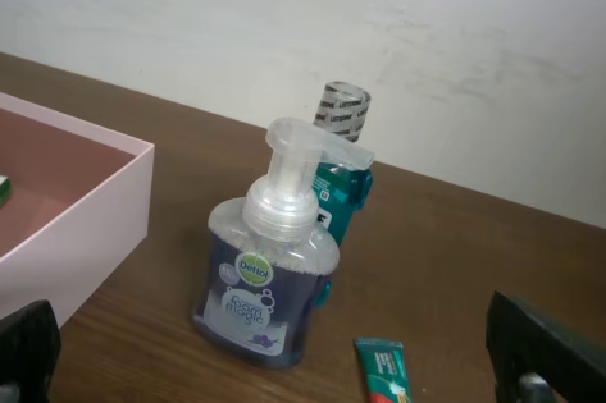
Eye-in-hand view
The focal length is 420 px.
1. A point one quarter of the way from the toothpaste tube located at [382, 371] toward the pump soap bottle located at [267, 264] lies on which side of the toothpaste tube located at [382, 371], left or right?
left
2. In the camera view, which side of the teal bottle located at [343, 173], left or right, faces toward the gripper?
left
